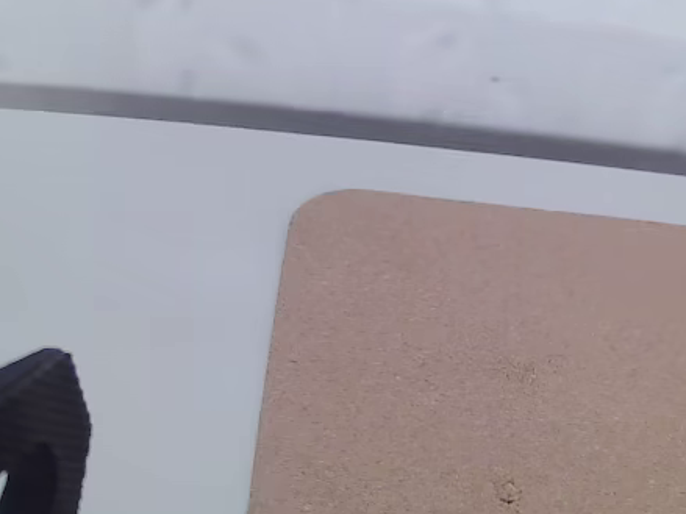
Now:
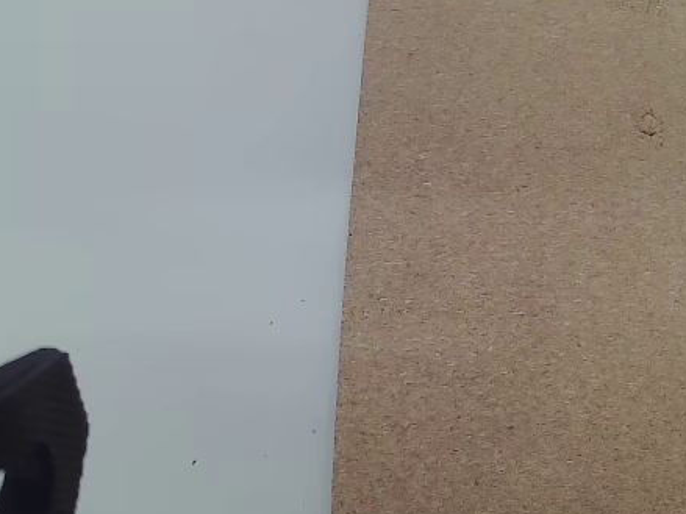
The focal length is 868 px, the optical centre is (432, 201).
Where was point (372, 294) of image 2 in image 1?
out of view
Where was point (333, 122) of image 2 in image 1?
[231, 465]
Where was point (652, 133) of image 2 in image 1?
[510, 501]
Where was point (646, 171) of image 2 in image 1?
out of view
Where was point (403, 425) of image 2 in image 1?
out of view
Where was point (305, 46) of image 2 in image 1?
[210, 385]
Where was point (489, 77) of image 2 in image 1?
[371, 439]
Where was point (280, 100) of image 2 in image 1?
[185, 436]
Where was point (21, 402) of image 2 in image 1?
on the gripper
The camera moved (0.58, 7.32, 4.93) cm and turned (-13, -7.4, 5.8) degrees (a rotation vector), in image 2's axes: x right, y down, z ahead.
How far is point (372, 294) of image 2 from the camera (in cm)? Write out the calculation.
Match in image 1: out of view, so can't triangulate
Depth by eye ≈ 31.2 cm
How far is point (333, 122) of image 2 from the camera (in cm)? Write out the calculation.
Match in image 1: (231, 465)
Lens distortion: too large to triangulate
Depth by eye ≈ 35.5 cm
